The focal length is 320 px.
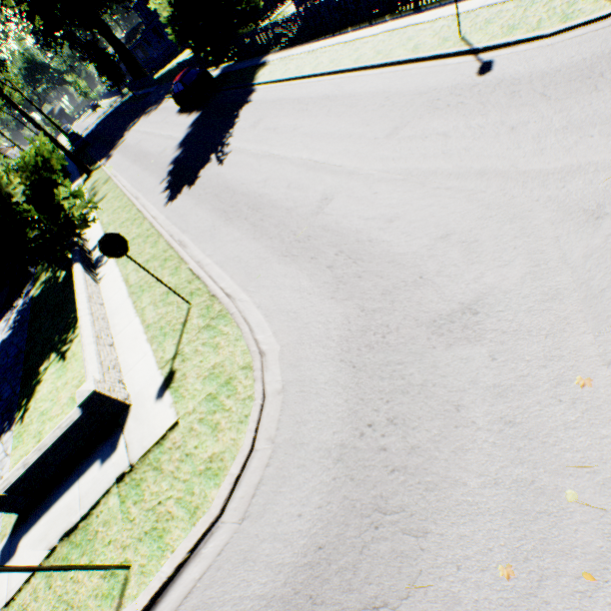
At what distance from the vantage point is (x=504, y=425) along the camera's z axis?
3.42 m

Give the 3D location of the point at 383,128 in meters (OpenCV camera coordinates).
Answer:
(2.02, -4.55, 8.27)

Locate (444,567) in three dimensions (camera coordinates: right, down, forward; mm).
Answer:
(1336, 2514, 3009)

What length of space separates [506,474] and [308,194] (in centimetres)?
706

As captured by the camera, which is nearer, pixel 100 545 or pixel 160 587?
pixel 160 587

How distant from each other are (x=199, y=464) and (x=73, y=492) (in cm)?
308

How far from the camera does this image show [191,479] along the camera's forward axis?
192 inches

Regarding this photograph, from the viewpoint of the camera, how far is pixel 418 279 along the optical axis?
5057 mm

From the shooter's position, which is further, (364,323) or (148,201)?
(148,201)

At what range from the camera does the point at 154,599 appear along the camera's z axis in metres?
4.18

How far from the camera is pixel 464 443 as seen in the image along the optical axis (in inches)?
138

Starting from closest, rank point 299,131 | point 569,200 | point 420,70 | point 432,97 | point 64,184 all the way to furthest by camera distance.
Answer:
1. point 569,200
2. point 432,97
3. point 420,70
4. point 299,131
5. point 64,184

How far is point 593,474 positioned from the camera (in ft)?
9.46

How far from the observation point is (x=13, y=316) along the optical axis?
14764 millimetres

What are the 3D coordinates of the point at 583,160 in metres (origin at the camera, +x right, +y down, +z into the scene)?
(4.21, -2.19, 4.83)

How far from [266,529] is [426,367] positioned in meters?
2.92

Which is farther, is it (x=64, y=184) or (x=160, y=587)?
(x=64, y=184)

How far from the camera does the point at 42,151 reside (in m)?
12.2

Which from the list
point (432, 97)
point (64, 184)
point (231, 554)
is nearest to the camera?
point (231, 554)

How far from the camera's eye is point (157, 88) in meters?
40.4

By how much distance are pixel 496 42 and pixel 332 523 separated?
1071 cm

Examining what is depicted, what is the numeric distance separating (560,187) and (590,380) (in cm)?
307

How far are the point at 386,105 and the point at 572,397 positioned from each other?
8608mm
